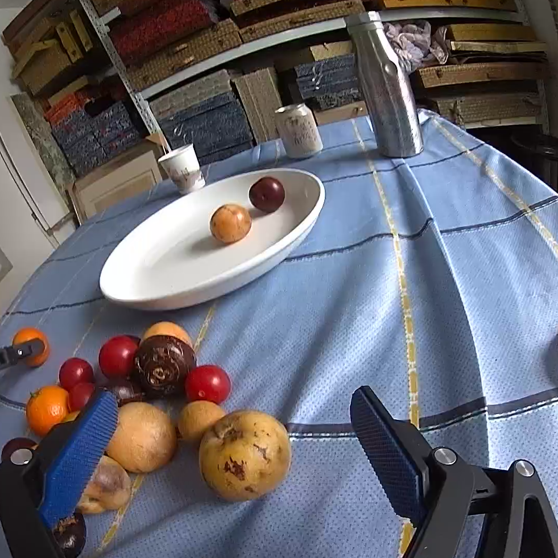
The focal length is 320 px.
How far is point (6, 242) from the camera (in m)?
1.23
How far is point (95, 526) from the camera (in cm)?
14.2
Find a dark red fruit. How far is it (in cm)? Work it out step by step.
Location: (208, 381)
Edge pixels: (185, 381), (230, 385)
Span in the image = √((230 - 185)² + (385 - 381)²) = 45 px
Physical span ≈ 2.6 cm
Distance = focal length × physical span / span in the image = 320 × 2.6 / 45 = 18.5 cm
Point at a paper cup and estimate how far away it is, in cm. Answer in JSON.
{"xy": [180, 165], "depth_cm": 53.3}
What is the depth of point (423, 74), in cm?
78.8
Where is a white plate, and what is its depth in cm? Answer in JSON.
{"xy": [168, 262], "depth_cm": 35.0}
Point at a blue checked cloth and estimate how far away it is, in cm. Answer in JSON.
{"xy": [498, 260], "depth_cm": 16.7}
